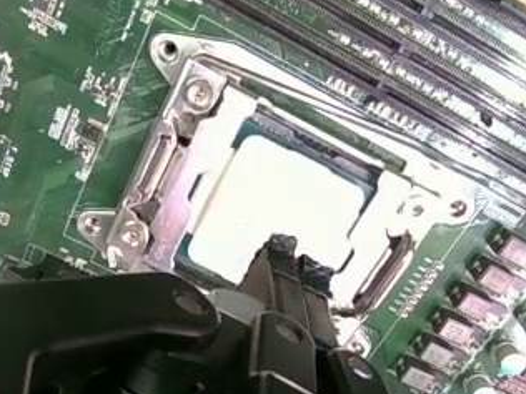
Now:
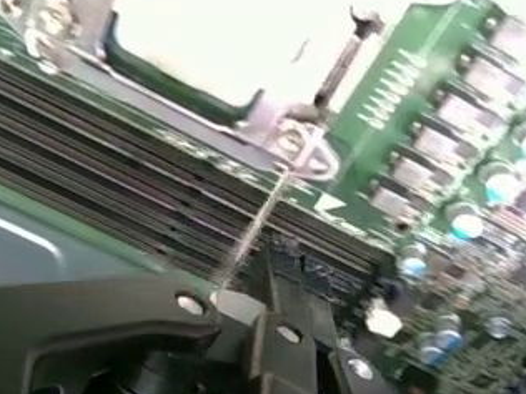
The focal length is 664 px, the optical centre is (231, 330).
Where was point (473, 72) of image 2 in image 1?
[485, 275]
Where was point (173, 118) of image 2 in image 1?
hidden
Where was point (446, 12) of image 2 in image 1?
[462, 229]
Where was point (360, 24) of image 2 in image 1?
[393, 240]
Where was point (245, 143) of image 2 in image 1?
hidden
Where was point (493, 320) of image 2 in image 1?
out of view
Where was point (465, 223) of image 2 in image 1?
out of view
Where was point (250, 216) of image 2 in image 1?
hidden
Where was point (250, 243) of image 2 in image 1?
out of view
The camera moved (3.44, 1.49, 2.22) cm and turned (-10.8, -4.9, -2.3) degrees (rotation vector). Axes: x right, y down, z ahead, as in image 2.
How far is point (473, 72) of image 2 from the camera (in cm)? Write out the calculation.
Same point in image 1: (485, 275)
Lens distortion: small
Without the rotation = (485, 275) rotated by (10.8, 4.9, 2.3) degrees = (567, 153)
Parallax in x = 567 - 473 = 94 px
Pixels from centre = 567 - 231 = 336 px
Depth = (focal length * move right - pixels from centre * move ahead) / parallax = (664 * 3.44 - 336 * 2.22) / 94 = (2284.16 - 745.92) / 94 = 1538.24 / 94 = 16.4 cm
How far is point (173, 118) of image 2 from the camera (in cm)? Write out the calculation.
Same point in image 1: hidden, so can't triangulate
Depth ~ 18.6 cm
